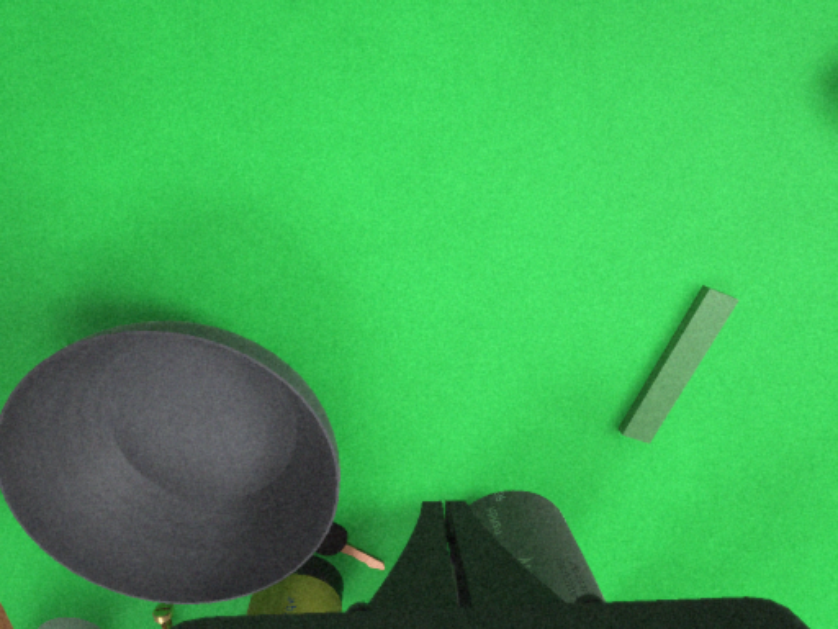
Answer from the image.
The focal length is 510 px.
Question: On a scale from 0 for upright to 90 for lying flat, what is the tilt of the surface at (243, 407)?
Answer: 90°

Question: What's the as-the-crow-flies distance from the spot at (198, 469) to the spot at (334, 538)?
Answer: 0.086 m

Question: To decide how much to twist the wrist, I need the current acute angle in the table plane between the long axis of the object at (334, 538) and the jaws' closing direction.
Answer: 38°

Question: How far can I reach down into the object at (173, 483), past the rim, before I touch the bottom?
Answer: 0.043 m

